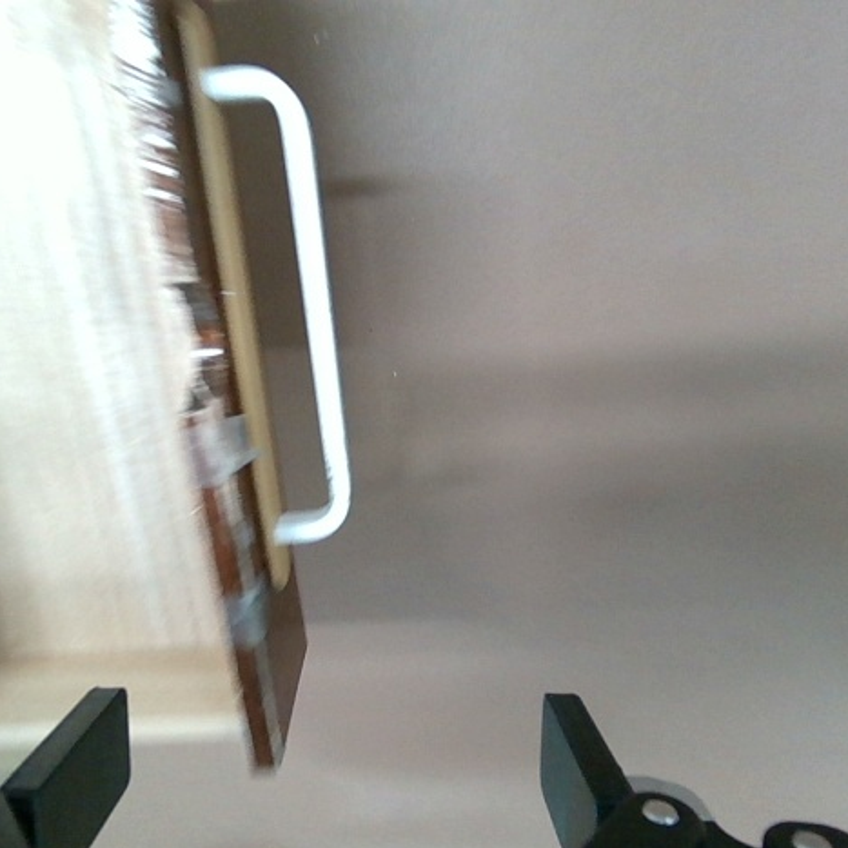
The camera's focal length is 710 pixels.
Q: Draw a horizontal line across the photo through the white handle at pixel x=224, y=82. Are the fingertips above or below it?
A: Below
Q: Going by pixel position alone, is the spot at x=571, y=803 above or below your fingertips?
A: Below
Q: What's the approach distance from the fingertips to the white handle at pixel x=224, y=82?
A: 0.075 m
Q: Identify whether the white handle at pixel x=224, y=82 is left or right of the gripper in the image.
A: Left
